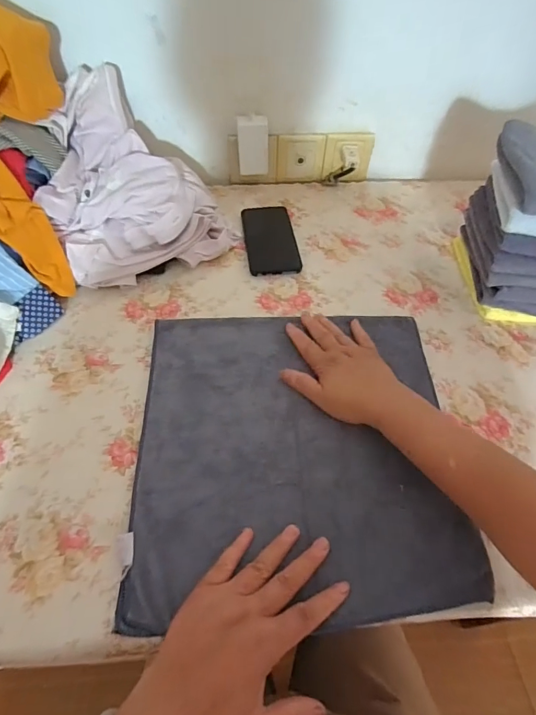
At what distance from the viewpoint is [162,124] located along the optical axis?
674 millimetres

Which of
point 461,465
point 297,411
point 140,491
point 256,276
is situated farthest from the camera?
point 256,276

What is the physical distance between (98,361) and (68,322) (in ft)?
0.276

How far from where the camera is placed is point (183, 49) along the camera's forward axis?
0.604 m

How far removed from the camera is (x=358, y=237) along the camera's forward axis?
654 mm

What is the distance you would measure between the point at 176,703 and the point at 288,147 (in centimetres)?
75.4

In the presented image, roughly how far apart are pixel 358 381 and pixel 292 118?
1.644 feet

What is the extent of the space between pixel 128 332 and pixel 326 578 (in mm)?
370

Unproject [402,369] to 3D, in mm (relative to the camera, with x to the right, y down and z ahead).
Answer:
(163, 15, 490)

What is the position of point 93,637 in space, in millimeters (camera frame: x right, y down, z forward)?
(-145, 233, 331)

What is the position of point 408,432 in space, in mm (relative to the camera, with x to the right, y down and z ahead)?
(133, 71, 380)

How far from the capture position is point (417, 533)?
37.9 centimetres

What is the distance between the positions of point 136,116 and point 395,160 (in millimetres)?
466

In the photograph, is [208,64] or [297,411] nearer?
[297,411]

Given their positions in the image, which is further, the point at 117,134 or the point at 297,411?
the point at 117,134

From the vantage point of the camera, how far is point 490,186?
55.5 cm

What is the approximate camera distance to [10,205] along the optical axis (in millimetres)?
496

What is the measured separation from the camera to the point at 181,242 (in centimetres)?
59.0

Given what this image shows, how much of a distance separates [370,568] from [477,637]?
90.1 centimetres

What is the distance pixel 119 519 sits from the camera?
1.274 feet

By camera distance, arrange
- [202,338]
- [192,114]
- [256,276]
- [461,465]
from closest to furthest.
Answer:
1. [461,465]
2. [202,338]
3. [256,276]
4. [192,114]

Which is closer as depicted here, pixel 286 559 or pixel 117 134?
pixel 286 559

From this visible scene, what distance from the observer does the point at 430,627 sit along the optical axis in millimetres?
1037
